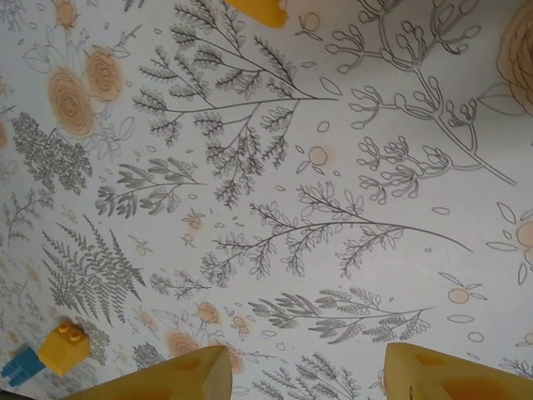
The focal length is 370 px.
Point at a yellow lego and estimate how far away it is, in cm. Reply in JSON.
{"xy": [66, 347], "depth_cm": 34.5}
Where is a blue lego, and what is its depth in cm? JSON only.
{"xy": [23, 366], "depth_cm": 43.5}
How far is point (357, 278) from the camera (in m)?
0.186
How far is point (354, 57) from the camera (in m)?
0.144
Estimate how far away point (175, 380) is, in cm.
7.2
